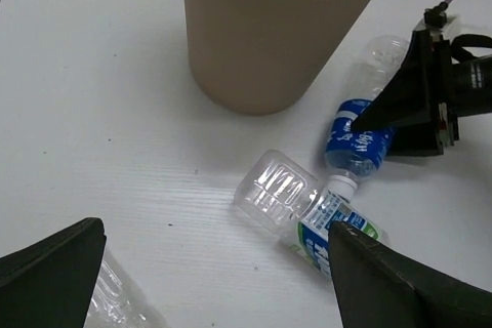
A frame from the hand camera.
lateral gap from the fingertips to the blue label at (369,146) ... Right: 15.1 centimeters
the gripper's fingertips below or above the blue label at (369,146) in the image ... Below
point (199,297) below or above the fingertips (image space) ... Below
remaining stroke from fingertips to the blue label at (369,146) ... 21.5 centimeters
